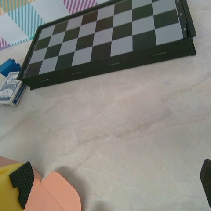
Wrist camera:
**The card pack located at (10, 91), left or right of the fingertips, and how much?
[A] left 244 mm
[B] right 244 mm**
[A] left 244 mm

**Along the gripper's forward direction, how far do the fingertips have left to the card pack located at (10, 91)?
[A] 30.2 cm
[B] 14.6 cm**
[A] 30.2 cm

